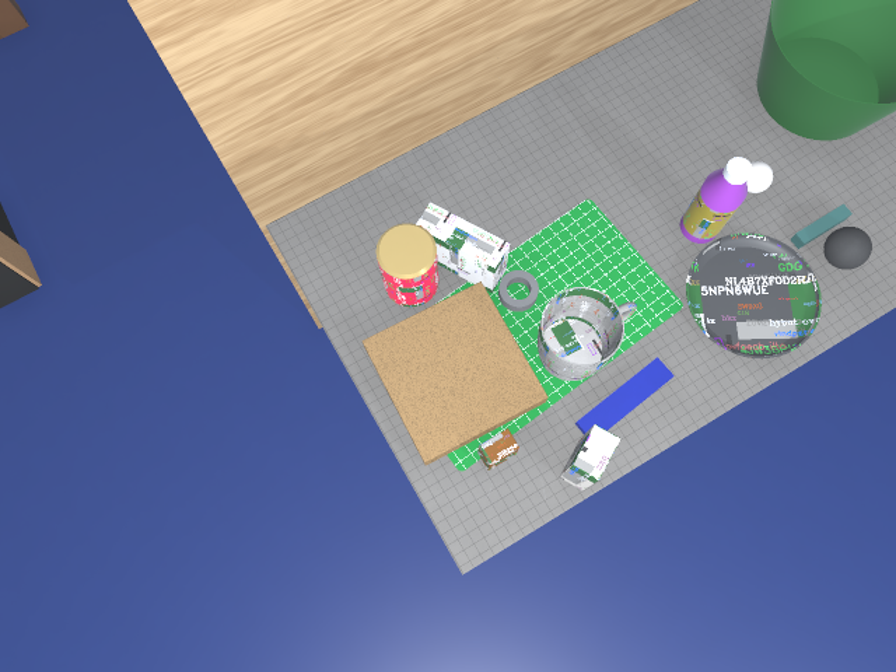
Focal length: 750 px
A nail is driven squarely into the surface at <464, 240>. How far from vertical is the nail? approximately 1 deg
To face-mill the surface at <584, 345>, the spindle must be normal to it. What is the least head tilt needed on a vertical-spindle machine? approximately 0 deg
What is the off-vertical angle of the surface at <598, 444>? approximately 90 deg
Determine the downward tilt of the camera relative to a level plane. approximately 73 deg
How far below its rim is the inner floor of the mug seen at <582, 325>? approximately 3.8 inches
